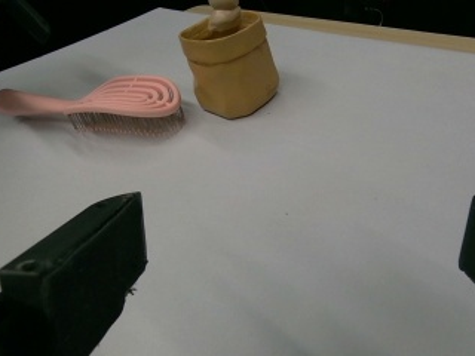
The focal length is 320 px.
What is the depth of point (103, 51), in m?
0.512
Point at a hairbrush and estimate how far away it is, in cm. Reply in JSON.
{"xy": [131, 106], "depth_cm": 29.8}
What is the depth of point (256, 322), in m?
0.169
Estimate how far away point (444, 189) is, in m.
0.216
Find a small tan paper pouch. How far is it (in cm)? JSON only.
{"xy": [229, 58], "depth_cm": 26.9}
